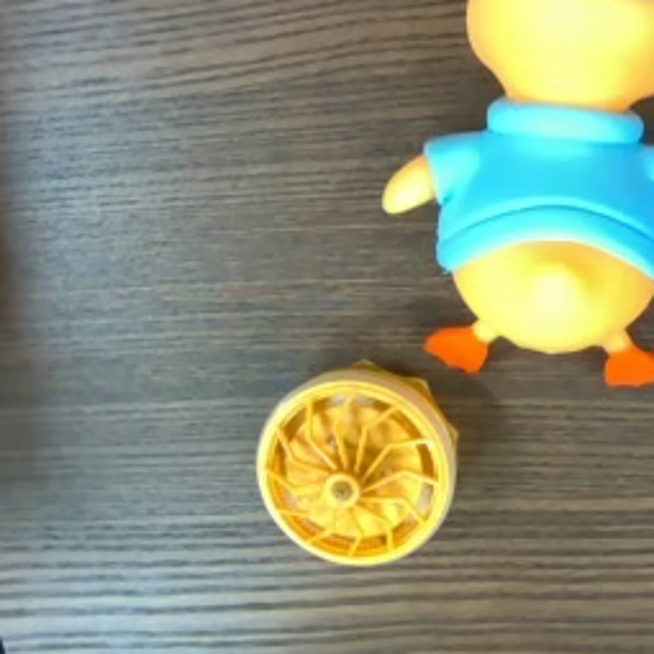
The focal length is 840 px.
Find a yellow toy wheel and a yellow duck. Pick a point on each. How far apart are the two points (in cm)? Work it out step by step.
Yellow toy wheel: at (355, 457), depth ~ 21.2 cm
Yellow duck: at (568, 201), depth ~ 17.0 cm
Difference in the image plane ~ 7.4 cm
Depth difference = 21.2 - 17.0 = 4.2 cm
Total distance = sqrt(difference in the image plane**2 + depth difference**2) = sqrt(7.4**2 + 4.2**2) = 8.5 cm
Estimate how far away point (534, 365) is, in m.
0.22
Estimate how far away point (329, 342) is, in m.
0.23
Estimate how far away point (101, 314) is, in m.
0.24
